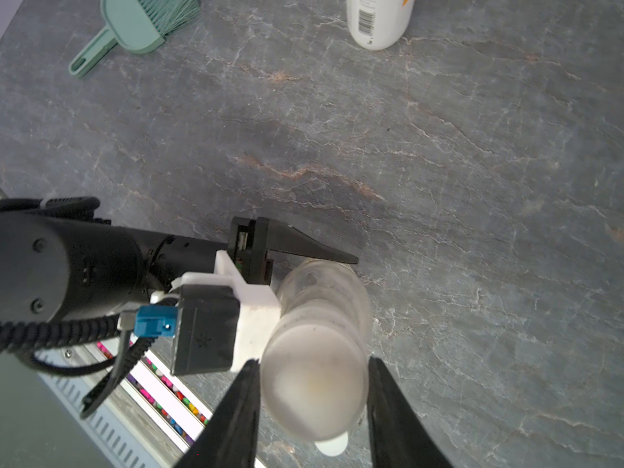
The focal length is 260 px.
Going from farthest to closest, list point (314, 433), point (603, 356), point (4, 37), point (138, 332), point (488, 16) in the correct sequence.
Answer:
point (4, 37)
point (488, 16)
point (603, 356)
point (138, 332)
point (314, 433)

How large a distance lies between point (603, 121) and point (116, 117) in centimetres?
55.7

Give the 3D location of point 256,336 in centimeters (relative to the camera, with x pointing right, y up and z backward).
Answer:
(-2.8, -4.8, -13.3)

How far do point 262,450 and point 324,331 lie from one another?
290mm

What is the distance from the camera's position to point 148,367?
32.7cm

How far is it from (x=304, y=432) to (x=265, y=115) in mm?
301

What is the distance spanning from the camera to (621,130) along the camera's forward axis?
255mm

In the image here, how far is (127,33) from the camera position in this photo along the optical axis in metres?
0.339

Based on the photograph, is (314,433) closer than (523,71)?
Yes

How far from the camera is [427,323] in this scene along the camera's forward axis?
0.903 ft

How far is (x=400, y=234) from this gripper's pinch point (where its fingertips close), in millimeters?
215

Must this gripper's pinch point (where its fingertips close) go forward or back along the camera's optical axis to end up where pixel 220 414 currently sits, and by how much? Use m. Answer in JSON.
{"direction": "back", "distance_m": 0.027}

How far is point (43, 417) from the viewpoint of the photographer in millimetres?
343

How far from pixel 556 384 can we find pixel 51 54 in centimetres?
72.1

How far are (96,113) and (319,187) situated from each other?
0.323 metres

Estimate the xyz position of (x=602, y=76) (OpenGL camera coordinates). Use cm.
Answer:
(28.9, 14.6, -25.8)

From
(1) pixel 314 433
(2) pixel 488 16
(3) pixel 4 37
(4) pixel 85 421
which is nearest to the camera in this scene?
(1) pixel 314 433

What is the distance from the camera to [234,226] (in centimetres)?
18.8

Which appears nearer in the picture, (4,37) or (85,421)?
(85,421)

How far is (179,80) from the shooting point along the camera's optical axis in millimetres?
332

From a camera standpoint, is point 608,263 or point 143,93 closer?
point 608,263

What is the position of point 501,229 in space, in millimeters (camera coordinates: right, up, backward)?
(192, 5, -268)

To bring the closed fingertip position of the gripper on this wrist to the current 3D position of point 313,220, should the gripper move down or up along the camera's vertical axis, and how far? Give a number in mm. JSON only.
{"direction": "up", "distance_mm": 64}

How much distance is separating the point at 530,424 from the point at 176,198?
440 millimetres

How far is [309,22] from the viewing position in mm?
308

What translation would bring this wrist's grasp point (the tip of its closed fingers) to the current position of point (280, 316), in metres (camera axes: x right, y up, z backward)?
(-0.016, 0.009, -0.040)

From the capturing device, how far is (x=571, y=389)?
0.833 ft
